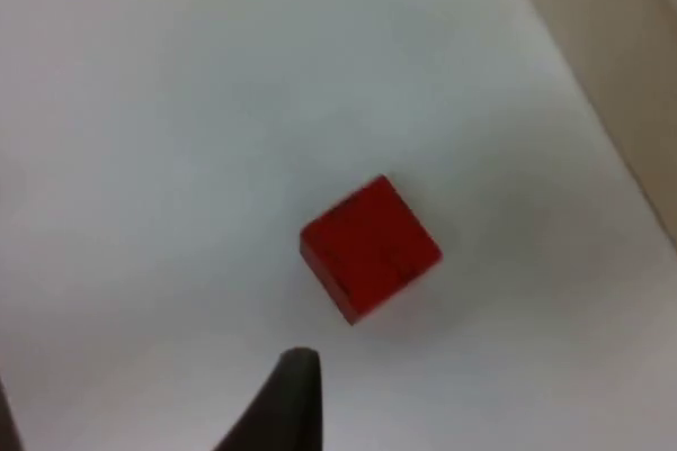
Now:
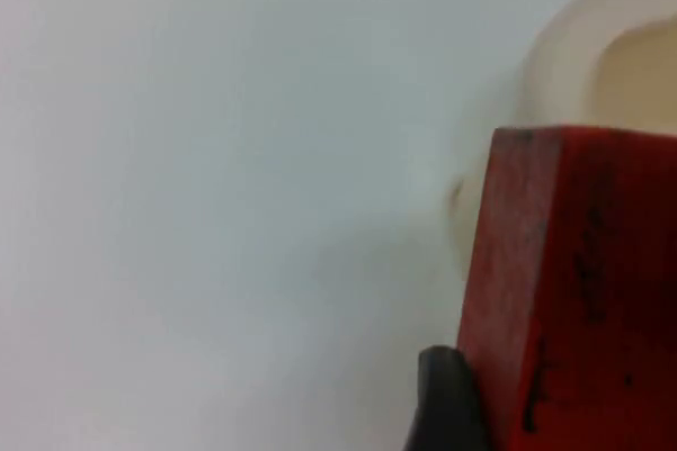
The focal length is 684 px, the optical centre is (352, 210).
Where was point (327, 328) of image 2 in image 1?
[424, 60]
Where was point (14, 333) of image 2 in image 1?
[147, 85]
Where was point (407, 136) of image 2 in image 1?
out of view
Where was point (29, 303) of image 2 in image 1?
[154, 58]
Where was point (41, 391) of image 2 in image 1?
[180, 131]
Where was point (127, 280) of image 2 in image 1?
[235, 32]
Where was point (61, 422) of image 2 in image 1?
[202, 155]
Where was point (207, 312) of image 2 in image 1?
[311, 54]
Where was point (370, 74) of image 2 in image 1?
out of view
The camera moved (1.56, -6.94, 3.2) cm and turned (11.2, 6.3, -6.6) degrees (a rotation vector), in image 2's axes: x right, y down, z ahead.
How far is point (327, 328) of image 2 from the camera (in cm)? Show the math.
In image 1: (424, 60)
Lens distortion: small
Without the rotation = (424, 60) rotated by (-11.2, -6.3, 6.6) degrees = (356, 201)
Disparity in y = 201 - 328 = -127 px
Pixels from centre = 201 - 210 = -9 px
Depth = (focal length * move down - pixels from centre * move ahead) / disparity = (684 * (-6.94) - (-9) * 3.2) / (-127) = (-4746.96 - (-28.8)) / (-127) = -4718.16 / (-127) = 37.2 cm
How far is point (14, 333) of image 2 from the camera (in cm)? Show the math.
In image 1: (147, 85)
Lens distortion: small
Without the rotation = (147, 85) rotated by (-11.2, -6.3, 6.6) degrees = (76, 190)
Disparity in y = 190 - 333 = -143 px
Pixels from centre = 190 - 210 = -20 px
Depth = (focal length * move down - pixels from centre * move ahead) / disparity = (684 * (-6.94) - (-20) * 3.2) / (-143) = (-4746.96 - (-64)) / (-143) = -4682.96 / (-143) = 32.7 cm
